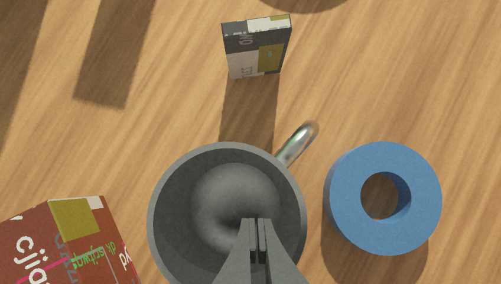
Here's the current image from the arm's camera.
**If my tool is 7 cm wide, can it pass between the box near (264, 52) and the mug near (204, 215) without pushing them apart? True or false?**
false

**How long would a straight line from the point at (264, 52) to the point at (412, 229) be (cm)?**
14

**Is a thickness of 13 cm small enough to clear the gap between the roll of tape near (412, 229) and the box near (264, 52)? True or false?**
false

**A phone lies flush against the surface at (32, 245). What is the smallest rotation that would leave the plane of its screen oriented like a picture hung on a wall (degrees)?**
90

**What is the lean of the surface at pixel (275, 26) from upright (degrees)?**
89

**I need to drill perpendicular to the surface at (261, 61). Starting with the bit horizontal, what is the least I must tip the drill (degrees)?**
0

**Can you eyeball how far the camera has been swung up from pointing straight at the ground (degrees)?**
7

